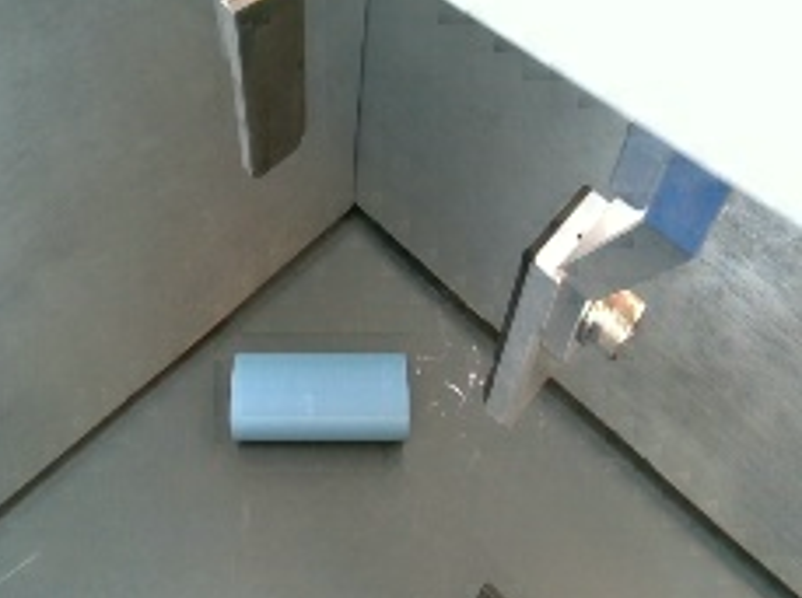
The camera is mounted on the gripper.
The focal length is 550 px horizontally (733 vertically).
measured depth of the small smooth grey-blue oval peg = 30.7 cm
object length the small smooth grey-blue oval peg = 10.0 cm
